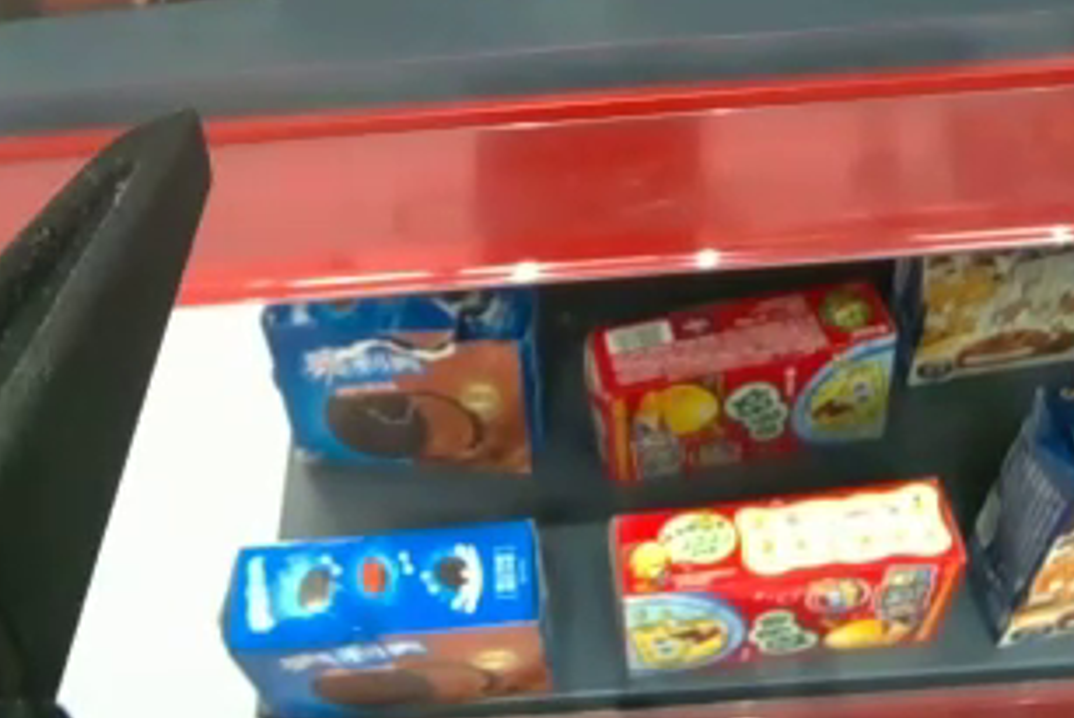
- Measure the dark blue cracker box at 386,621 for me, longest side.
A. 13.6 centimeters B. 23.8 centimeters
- A
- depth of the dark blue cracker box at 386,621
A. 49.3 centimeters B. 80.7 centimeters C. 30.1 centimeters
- A
